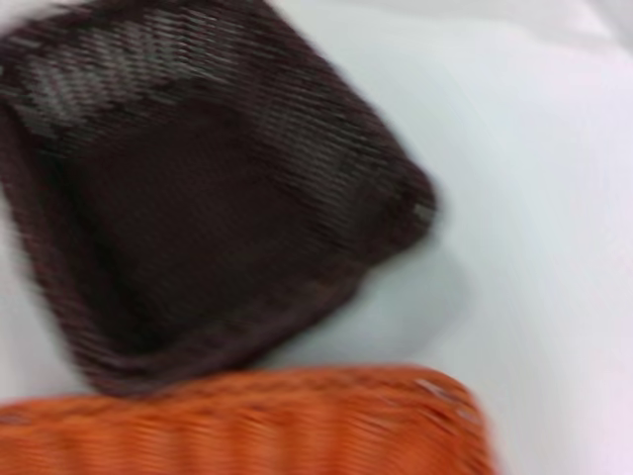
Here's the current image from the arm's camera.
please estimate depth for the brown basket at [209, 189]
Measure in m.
It's 0.437 m away.
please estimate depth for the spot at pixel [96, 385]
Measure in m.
It's 0.273 m away.
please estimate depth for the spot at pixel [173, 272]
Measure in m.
It's 0.398 m away.
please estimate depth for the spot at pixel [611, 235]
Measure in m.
It's 0.415 m away.
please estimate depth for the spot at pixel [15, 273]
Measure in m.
It's 0.397 m away.
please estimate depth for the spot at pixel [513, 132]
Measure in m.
It's 0.469 m away.
